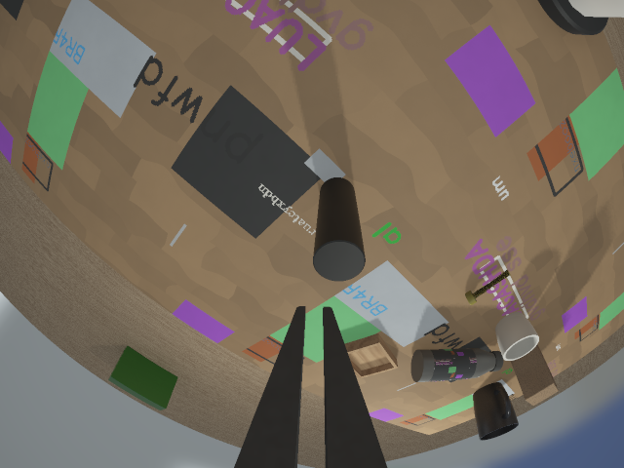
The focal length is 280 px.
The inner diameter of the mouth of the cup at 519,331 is 0.047 metres.
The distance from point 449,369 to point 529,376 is 0.132 metres.
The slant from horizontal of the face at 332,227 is 90 degrees.
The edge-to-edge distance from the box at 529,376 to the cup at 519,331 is 0.033 metres.
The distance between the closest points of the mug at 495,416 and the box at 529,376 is 0.042 metres.
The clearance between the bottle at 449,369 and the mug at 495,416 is 0.093 metres.
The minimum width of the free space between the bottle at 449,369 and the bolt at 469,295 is 0.085 metres.
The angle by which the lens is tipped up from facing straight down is 33 degrees.
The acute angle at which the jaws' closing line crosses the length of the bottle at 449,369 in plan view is 4 degrees.
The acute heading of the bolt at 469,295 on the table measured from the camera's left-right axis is 45 degrees.
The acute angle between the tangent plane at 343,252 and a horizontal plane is 0 degrees.
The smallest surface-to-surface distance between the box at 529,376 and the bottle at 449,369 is 0.024 metres.
